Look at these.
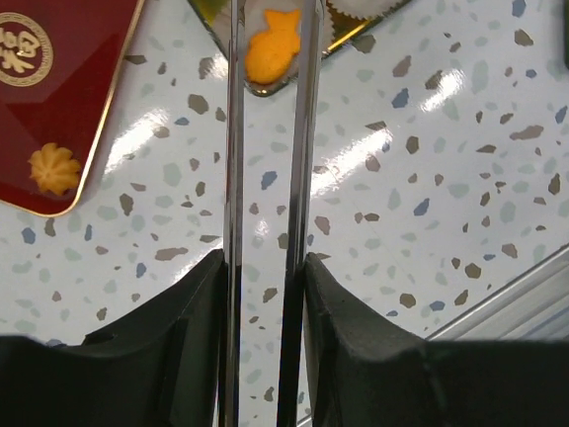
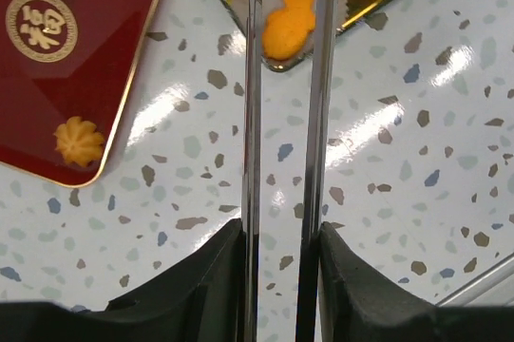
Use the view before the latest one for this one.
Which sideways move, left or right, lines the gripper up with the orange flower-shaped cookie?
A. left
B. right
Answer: A.
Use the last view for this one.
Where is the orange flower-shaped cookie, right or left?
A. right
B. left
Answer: B.
